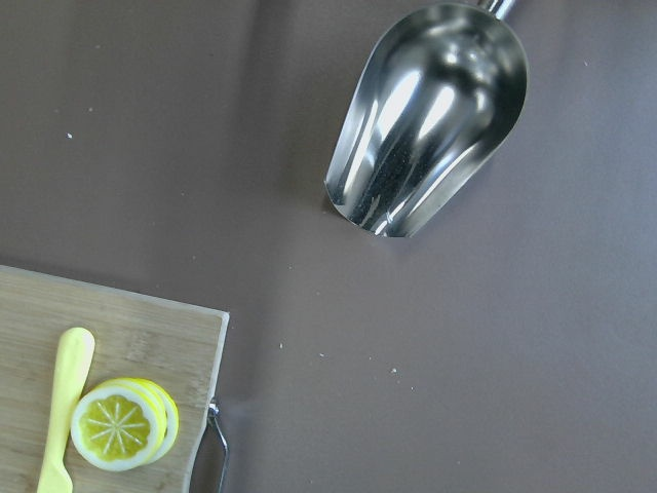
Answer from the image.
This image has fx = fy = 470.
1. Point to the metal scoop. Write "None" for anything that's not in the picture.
(426, 114)
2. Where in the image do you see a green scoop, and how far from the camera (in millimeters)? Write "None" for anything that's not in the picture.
None
